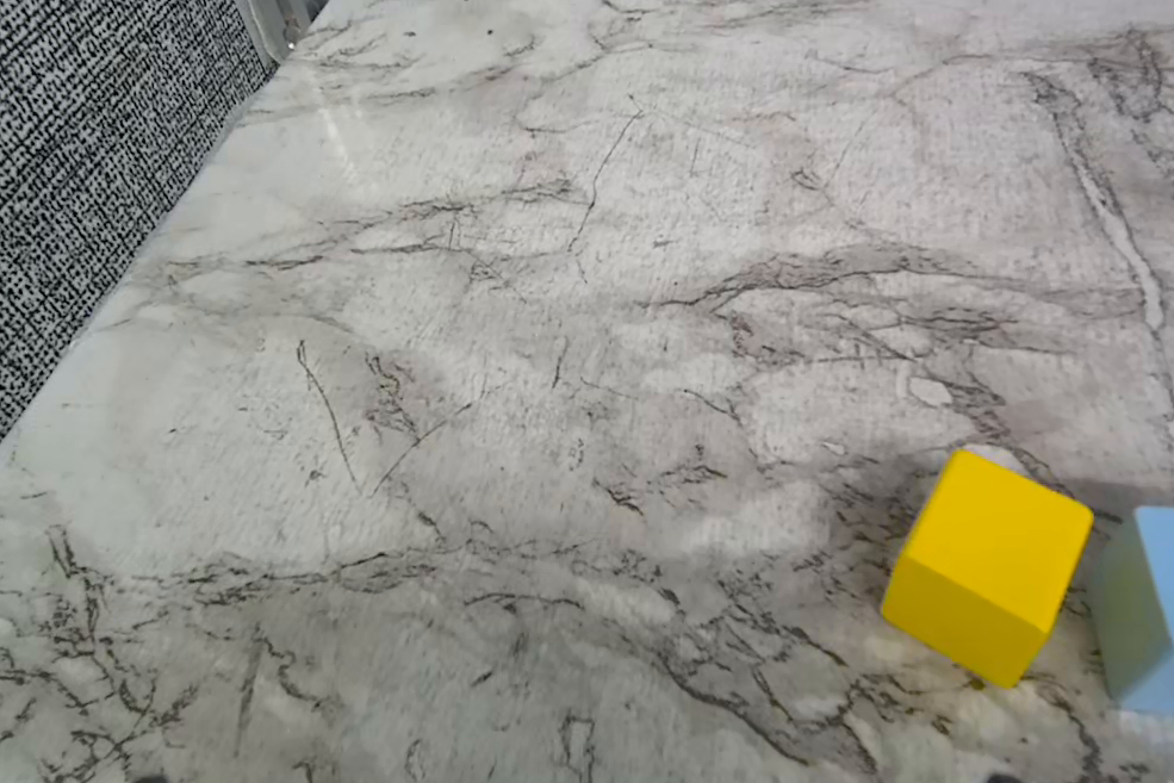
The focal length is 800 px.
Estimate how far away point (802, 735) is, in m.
0.172
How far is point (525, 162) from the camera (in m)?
0.304
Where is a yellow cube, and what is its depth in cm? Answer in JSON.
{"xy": [987, 565], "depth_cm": 16.2}
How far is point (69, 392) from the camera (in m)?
0.273
